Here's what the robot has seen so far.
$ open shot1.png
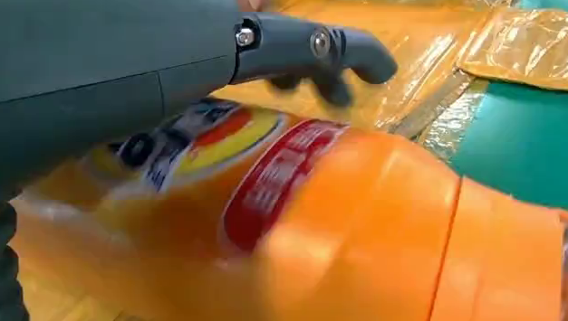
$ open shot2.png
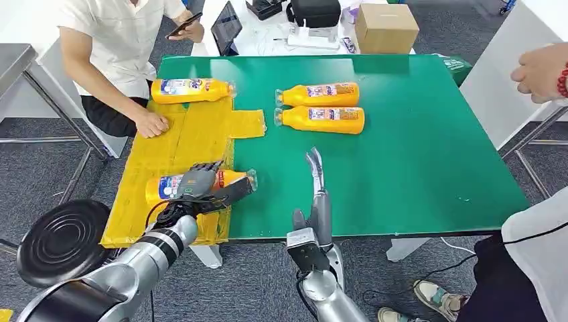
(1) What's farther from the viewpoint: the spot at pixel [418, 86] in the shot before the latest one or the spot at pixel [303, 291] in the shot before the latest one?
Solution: spot at pixel [418, 86] in the shot before the latest one
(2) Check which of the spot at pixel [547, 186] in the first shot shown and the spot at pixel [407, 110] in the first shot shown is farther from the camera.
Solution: spot at pixel [407, 110] in the first shot shown
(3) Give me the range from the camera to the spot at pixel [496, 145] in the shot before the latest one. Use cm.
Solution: 22.4
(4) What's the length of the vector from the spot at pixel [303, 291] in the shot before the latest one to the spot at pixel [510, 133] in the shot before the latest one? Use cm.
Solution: 19.6
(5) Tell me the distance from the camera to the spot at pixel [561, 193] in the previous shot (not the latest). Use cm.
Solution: 18.8
